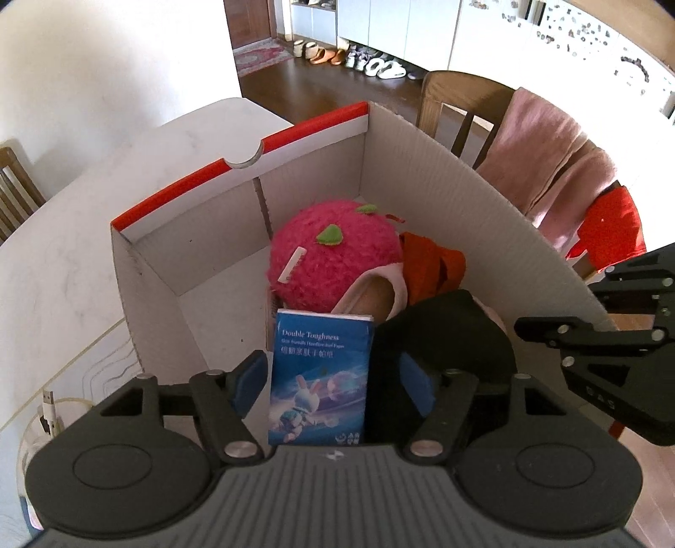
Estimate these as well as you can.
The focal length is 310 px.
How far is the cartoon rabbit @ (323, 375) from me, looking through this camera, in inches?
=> 6.0 in
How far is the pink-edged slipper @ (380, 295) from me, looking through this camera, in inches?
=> 7.1 in
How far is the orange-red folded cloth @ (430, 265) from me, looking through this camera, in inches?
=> 7.0 in
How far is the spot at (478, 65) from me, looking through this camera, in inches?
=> 50.4 in
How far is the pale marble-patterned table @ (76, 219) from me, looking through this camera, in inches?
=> 12.0 in
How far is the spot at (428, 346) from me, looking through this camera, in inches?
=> 6.2 in
